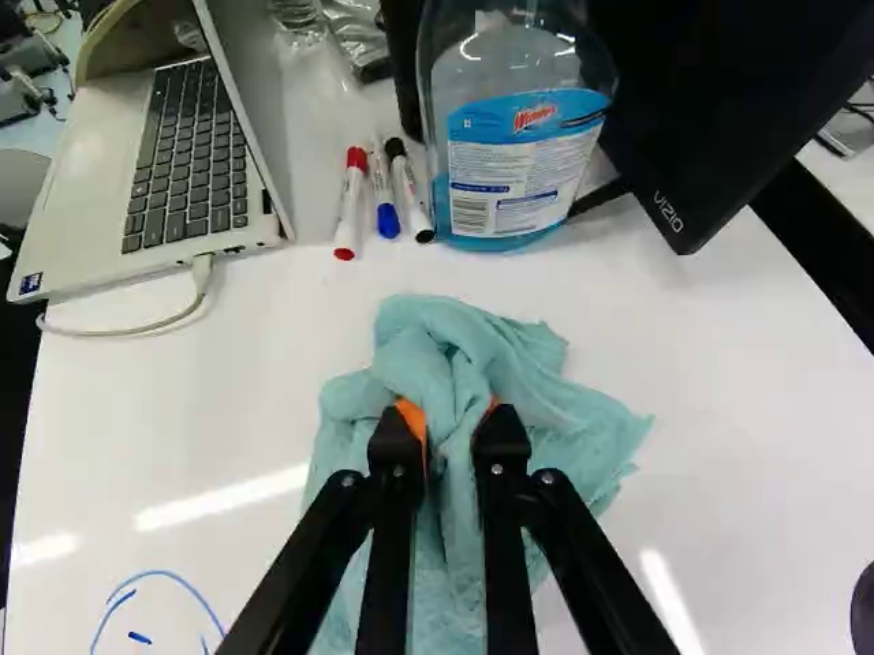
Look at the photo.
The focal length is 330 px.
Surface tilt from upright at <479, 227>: 1 degree
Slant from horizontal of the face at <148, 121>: 1 degree
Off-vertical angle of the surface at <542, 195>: 2 degrees
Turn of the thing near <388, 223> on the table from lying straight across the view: 80 degrees
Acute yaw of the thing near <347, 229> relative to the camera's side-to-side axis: 90 degrees
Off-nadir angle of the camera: 26 degrees
